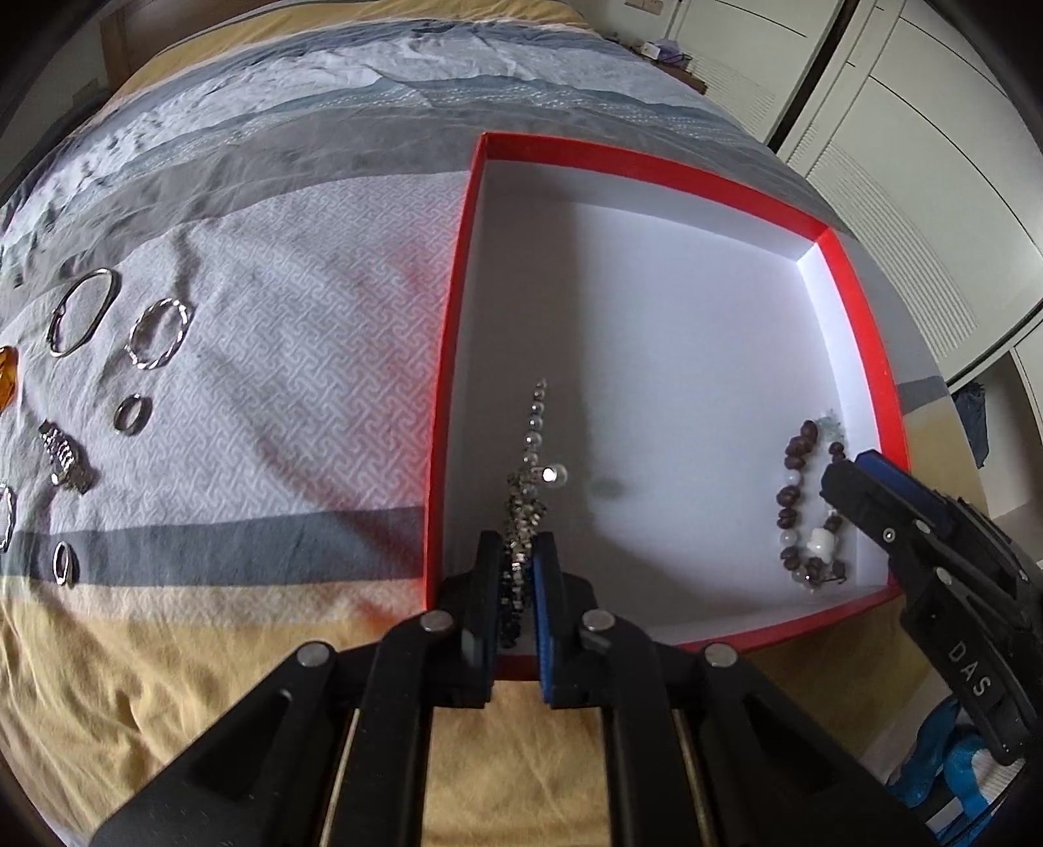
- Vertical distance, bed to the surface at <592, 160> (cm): 3.5
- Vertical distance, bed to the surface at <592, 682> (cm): 4.8
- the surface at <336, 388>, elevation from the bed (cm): 0.0
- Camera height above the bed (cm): 12.3
